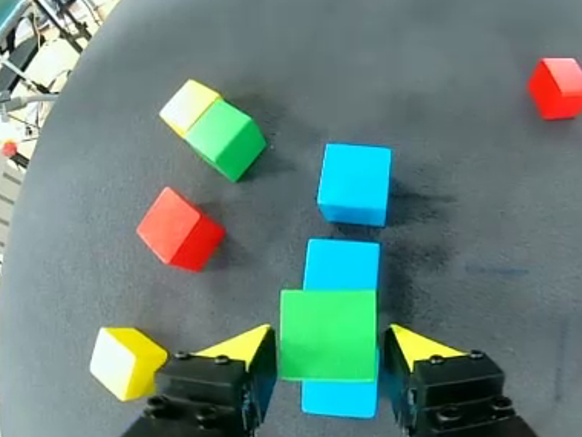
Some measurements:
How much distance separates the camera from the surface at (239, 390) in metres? 0.072
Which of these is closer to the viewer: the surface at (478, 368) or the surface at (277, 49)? surface at (478, 368)
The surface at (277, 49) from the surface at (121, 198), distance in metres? 0.153
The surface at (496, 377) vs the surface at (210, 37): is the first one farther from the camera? no
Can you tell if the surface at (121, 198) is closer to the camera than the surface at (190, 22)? yes
